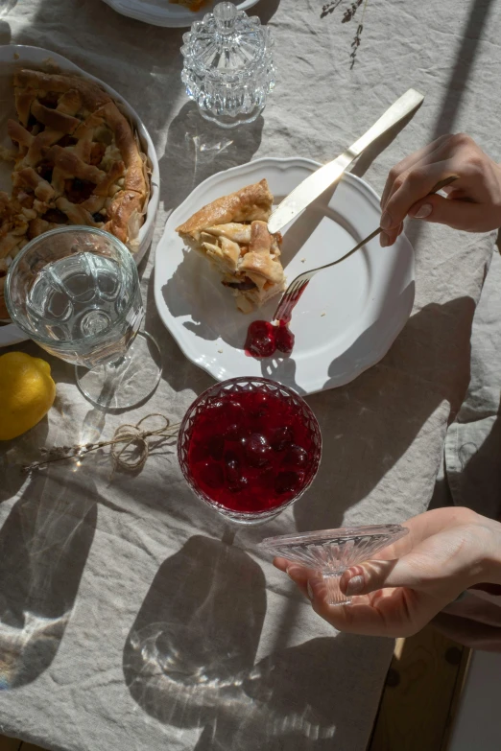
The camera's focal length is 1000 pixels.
At full length, the cut glass bowl at [333, 551] measures close to 0.115 meters.
Of the cut glass bowl at [333, 551] and the silver fork at [305, 276], nearest the camera position is the cut glass bowl.
distance from the glass goblet at [86, 311] to the silver knife at [339, 163] is roughly 0.275 meters
